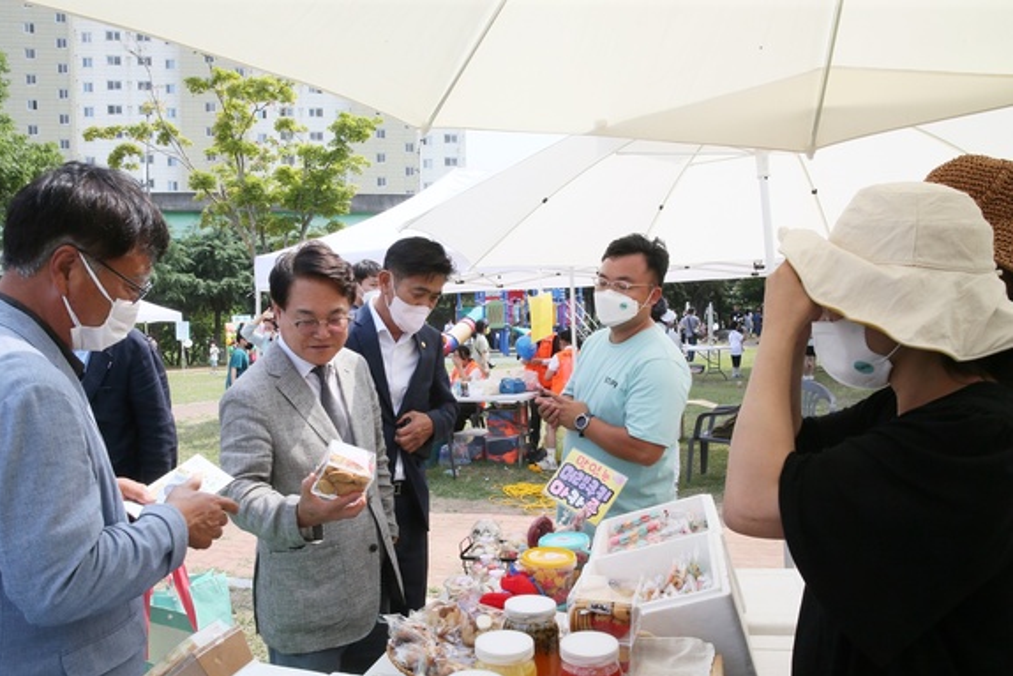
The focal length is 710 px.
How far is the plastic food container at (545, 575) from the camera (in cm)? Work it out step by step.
Edge pixels: (519, 564), (577, 564)
True size ≈ 17.2 cm
Size in pixels = 577 − 519 = 58 px
Depth = focal length × true size / size in pixels = 710 × 17.2 / 58 = 210.6 cm
